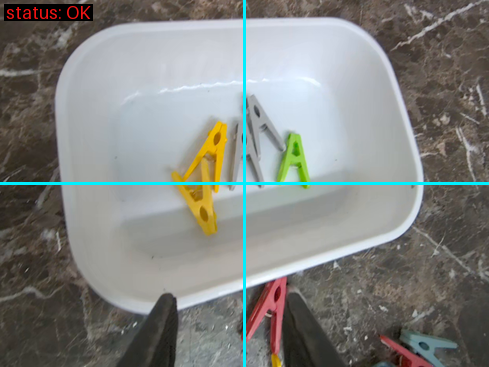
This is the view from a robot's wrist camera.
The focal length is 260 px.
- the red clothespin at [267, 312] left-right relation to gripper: right
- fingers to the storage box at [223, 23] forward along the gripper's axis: 14.0 cm
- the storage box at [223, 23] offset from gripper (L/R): left 0.4 cm
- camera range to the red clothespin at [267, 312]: 21.4 cm
